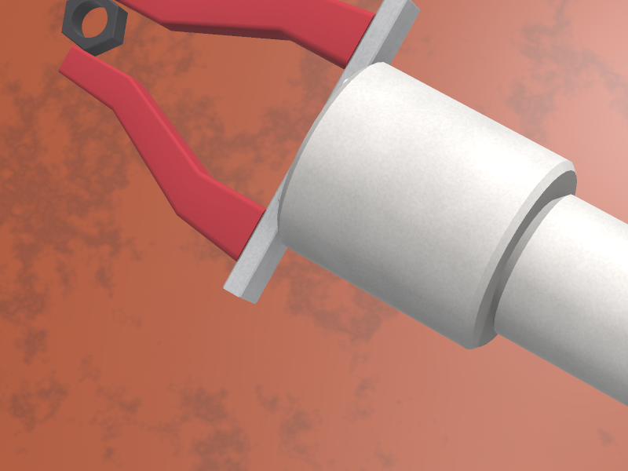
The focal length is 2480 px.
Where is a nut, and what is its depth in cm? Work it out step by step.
Location: (104, 38)
Endpoints: (63, 21), (124, 31)
Span in pixels = sqrt((124 - 63)^2 + (31 - 21)^2) = 62 px
Actual span ≈ 1.8 cm
Distance from the camera = focal length * actual span / span in pixels = 2480 * 1.8 / 62 = 72.0 cm
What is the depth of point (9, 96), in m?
2.036
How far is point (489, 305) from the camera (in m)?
0.661
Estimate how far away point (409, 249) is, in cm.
65.3
